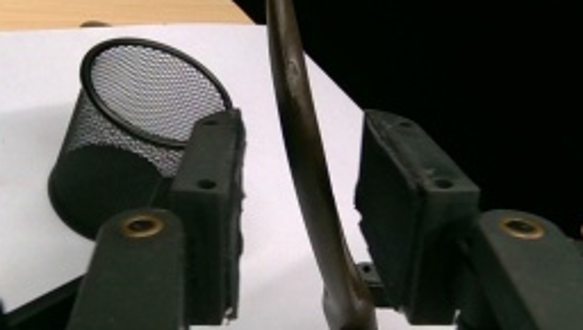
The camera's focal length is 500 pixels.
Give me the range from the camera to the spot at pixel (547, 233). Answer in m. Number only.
0.074
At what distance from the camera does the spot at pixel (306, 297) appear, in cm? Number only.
36.3
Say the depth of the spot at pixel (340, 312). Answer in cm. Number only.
16.7
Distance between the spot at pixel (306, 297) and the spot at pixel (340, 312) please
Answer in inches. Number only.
7.9
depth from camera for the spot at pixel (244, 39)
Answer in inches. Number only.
23.0
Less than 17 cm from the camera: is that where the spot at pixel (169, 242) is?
Yep
